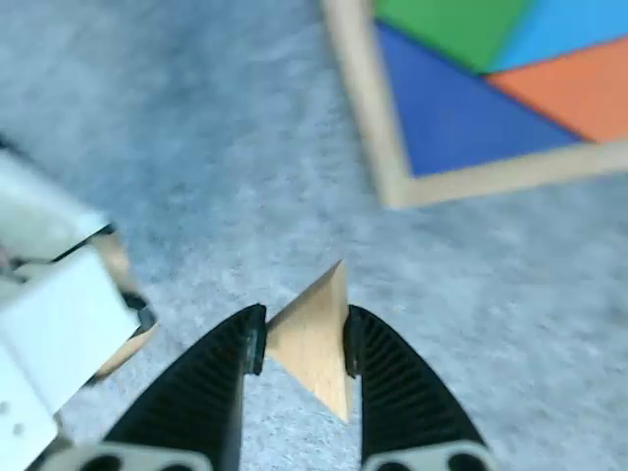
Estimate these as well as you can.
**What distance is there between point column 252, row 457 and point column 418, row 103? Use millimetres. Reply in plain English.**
The segment joining point column 252, row 457 and point column 418, row 103 has a length of 201 mm.

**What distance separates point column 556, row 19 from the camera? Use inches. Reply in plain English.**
The range from the camera to point column 556, row 19 is 4.4 in.

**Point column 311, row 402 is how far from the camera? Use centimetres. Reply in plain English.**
Point column 311, row 402 lies at roughly 20.8 cm from the camera.

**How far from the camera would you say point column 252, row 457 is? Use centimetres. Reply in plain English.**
From the lens, point column 252, row 457 is about 23.6 cm away.

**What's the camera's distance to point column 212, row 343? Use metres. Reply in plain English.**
From the lens, point column 212, row 343 is about 0.104 m away.

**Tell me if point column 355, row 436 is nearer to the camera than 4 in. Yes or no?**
No.

